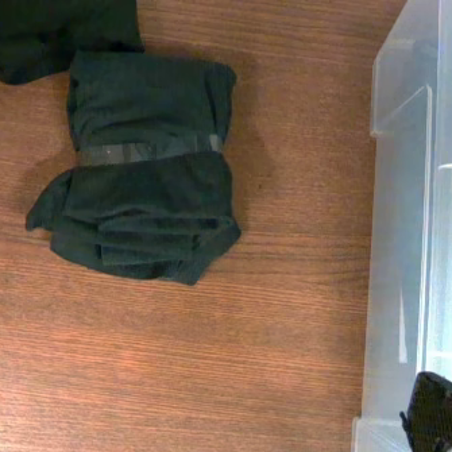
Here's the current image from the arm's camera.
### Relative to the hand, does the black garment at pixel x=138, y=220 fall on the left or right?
left

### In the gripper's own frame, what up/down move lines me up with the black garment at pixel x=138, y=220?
4.0 cm down

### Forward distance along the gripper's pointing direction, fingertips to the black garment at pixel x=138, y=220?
around 19.3 cm

